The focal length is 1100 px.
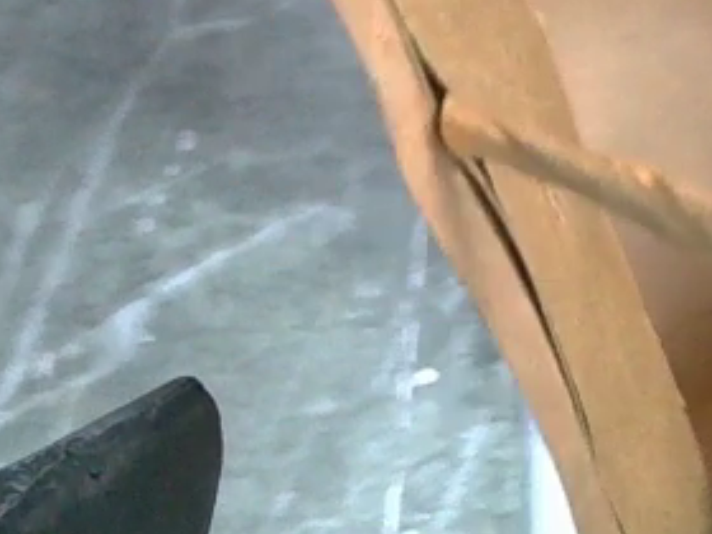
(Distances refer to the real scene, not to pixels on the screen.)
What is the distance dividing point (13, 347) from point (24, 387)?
12mm

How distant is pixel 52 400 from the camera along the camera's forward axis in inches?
13.46

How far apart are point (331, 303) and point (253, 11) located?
10.5cm

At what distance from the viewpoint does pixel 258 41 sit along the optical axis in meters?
0.38

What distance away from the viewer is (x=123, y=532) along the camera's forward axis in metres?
0.12

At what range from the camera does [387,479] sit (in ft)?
1.36

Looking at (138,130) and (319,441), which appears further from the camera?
(319,441)

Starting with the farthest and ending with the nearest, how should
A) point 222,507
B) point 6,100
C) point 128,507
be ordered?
point 222,507 → point 6,100 → point 128,507

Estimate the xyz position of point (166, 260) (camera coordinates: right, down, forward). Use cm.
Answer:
(-5.8, -0.2, 36.3)

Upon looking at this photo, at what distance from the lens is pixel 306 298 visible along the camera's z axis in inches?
15.51

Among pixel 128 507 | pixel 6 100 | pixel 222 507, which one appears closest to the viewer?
pixel 128 507

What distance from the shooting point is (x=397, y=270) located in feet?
1.37

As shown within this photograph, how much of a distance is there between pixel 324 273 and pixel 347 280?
0.01 m

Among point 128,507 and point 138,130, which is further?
point 138,130

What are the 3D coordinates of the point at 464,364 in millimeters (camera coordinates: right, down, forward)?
(44, 39, 436)

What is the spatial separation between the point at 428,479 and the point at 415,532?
0.02 m

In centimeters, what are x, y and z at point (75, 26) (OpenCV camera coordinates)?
(-8.2, -7.2, 34.6)

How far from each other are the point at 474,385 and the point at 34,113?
7.72 inches

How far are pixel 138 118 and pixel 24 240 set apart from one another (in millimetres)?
52

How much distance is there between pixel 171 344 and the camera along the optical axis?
1.194 ft

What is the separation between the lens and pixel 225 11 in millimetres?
376

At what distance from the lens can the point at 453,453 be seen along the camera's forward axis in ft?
1.42
